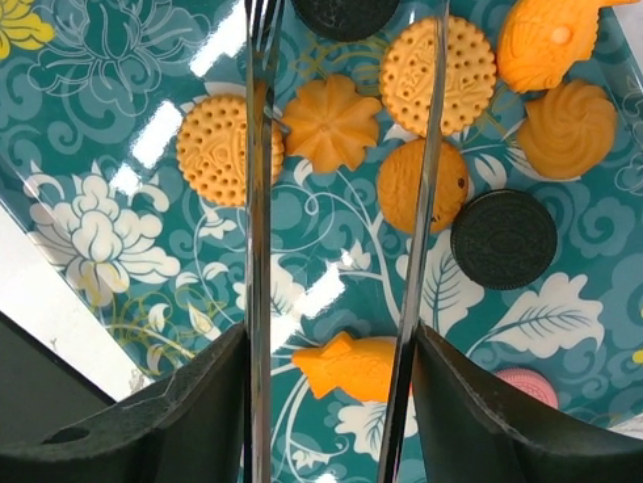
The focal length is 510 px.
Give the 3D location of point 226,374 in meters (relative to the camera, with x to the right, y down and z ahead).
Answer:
(-0.021, 0.029, 0.112)

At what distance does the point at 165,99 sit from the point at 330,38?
79 millimetres

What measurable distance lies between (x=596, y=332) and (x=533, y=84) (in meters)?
0.13

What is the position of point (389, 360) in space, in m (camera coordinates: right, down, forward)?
(0.033, 0.058, 0.245)

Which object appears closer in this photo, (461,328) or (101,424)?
(101,424)

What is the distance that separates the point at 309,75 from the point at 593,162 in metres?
0.13

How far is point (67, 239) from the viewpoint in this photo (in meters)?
0.26

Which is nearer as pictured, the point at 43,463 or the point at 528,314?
the point at 43,463

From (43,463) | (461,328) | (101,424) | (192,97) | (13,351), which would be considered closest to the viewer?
(43,463)

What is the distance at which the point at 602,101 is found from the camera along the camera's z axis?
211 millimetres

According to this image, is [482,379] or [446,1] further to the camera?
[446,1]

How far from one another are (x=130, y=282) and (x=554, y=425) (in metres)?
0.23

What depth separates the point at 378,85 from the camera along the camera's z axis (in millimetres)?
225

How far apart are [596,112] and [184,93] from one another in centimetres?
17.7

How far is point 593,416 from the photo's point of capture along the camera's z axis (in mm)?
256

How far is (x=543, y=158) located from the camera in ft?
0.72

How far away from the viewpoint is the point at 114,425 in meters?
0.08

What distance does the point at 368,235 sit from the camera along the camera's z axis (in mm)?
245

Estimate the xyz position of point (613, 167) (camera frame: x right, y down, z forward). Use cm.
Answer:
(13.2, -3.3, 22.8)

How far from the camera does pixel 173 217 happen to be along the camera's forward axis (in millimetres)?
250

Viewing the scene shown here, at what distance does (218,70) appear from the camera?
22.9 cm

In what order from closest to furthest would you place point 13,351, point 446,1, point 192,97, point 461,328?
1. point 446,1
2. point 192,97
3. point 461,328
4. point 13,351

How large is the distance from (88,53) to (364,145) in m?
0.13
